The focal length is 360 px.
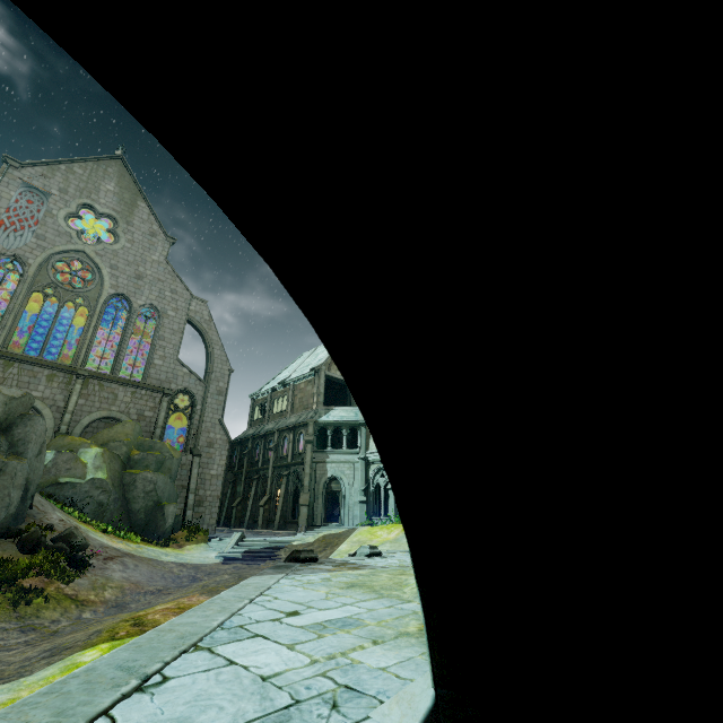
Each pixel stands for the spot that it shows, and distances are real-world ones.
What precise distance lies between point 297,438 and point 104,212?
25.1 meters

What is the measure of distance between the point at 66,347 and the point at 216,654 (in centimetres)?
6709

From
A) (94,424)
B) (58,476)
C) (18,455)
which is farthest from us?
(94,424)

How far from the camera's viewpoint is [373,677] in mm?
3152

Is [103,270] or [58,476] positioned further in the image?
[103,270]

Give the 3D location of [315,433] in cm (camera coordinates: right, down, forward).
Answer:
(-410, 643, 3241)

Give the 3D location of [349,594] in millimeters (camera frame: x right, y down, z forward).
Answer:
(-217, 4260, 6602)

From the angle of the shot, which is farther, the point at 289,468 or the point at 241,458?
the point at 241,458

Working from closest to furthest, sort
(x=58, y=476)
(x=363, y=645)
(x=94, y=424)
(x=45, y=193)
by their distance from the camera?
(x=363, y=645) → (x=58, y=476) → (x=94, y=424) → (x=45, y=193)

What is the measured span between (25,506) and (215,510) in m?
16.6

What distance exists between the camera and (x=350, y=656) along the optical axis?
362 cm

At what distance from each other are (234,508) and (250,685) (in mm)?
36892

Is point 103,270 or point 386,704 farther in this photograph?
point 103,270

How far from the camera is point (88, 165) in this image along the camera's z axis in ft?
99.0

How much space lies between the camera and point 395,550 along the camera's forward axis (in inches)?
621

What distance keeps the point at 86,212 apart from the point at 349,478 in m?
35.2

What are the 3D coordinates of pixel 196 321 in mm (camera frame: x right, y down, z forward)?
(-15108, -3661, 33000)

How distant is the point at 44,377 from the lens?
2417 cm

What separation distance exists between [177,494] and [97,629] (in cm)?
1921

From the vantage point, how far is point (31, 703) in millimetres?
2574

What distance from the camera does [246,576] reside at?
14398mm

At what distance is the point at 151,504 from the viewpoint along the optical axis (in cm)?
2286

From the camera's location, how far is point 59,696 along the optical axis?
2678 mm
